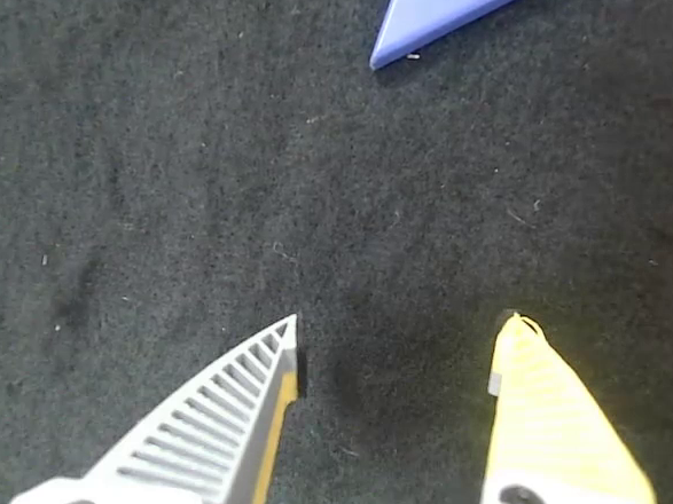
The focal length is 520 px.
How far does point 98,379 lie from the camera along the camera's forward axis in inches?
5.80

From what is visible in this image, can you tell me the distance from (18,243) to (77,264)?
0.74 inches

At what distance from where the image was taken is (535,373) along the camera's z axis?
10.8 cm

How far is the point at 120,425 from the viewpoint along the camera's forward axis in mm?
146

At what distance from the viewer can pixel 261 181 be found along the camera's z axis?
0.474ft

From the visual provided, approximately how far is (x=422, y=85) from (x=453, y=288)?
5.5 centimetres

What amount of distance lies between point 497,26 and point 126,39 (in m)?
0.103

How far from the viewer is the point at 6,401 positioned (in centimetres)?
15.0

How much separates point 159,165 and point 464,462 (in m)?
0.116

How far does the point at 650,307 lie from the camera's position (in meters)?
0.132

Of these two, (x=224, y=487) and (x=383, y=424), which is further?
(x=383, y=424)

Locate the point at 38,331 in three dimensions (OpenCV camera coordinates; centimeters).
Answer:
(-8.5, 2.3, 15.0)

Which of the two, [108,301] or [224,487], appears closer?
[224,487]

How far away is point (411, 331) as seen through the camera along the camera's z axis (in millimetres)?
138

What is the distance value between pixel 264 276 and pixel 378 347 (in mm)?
37

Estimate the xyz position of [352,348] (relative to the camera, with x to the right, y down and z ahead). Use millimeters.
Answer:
(4, 26, 140)

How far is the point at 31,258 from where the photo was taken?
5.93 inches

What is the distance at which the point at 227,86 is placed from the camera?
0.481ft

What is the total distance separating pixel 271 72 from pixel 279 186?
32 mm

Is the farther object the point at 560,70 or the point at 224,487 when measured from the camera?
the point at 560,70

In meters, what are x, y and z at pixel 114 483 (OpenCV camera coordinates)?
(-0.033, 0.035, 0.077)
